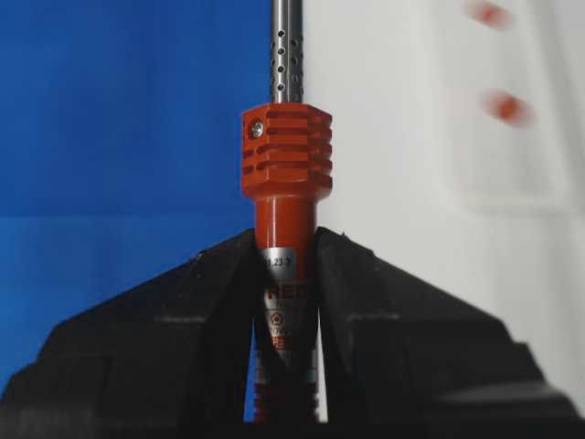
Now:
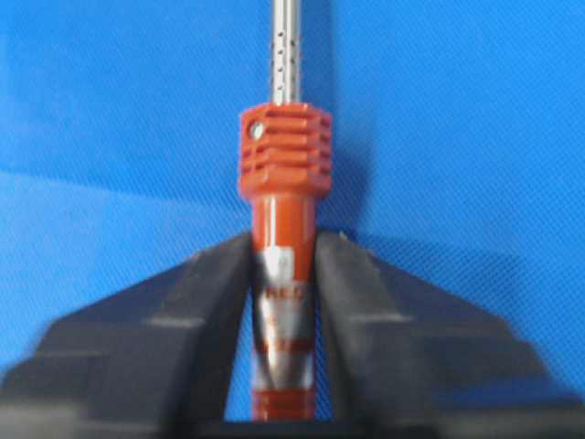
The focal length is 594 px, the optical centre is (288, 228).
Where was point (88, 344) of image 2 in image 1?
on the gripper
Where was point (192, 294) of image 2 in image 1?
on the gripper
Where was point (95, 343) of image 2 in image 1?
on the gripper
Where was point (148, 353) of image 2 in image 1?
on the gripper
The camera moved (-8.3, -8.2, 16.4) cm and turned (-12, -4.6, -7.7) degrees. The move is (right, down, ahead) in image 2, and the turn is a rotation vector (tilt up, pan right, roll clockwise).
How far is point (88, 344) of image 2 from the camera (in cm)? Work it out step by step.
Same point in image 1: it moves with the camera, so can't triangulate
Depth ≈ 7.8 cm
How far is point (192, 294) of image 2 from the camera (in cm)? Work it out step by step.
Same point in image 1: it moves with the camera, so can't triangulate
Depth ≈ 9.8 cm
